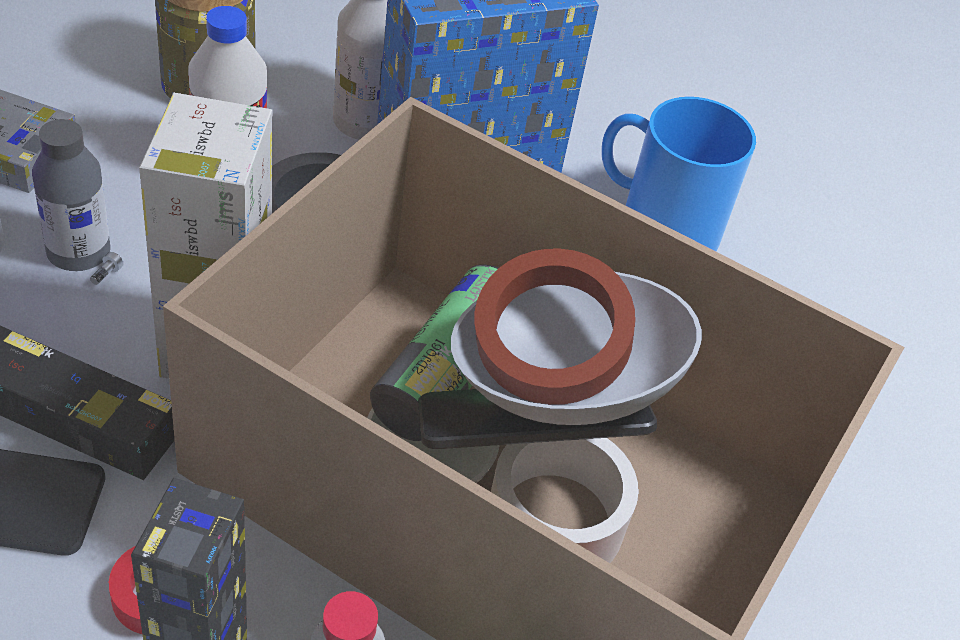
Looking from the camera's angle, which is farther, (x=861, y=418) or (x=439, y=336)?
(x=439, y=336)

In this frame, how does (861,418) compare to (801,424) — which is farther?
(801,424)

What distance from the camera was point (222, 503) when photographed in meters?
0.653

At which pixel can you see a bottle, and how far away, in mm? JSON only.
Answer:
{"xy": [70, 198], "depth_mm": 945}

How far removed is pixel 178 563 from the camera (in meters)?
0.627

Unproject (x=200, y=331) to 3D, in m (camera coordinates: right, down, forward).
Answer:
(-0.164, 0.007, 0.758)

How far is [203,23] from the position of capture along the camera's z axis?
3.510ft

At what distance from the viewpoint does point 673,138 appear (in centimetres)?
109.3

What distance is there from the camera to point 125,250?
3.352 ft

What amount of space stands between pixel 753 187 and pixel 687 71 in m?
0.170

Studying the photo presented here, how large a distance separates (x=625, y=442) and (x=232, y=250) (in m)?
0.329

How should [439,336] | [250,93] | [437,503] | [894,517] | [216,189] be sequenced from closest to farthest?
[437,503] → [216,189] → [439,336] → [894,517] → [250,93]

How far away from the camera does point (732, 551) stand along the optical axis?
0.898m

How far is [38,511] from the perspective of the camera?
2.775 feet

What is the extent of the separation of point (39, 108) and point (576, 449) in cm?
54.1

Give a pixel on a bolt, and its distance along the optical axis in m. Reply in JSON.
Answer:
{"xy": [108, 266], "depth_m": 0.994}

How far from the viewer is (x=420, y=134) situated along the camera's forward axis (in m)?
0.932

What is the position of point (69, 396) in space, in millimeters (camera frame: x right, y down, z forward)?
(-278, 52, 875)

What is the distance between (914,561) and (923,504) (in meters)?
0.053
